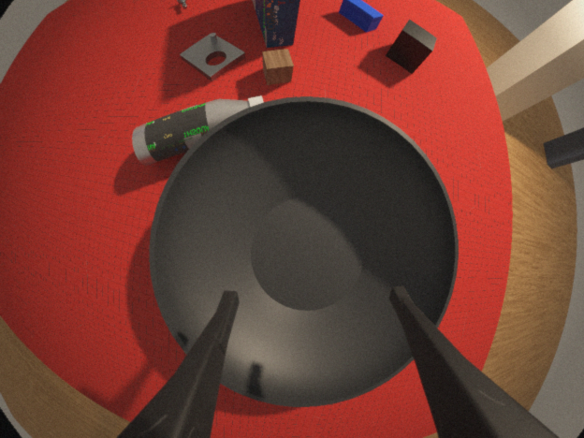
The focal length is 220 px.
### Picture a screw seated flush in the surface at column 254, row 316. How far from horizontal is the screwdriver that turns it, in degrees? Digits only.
59

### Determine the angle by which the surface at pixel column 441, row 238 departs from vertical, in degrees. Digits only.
24

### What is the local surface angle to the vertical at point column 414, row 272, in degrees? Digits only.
48

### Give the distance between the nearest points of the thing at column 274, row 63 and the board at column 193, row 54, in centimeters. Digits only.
3.1

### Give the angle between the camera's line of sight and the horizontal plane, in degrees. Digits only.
83

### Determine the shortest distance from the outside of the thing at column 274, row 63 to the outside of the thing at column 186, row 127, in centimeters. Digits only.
3.6

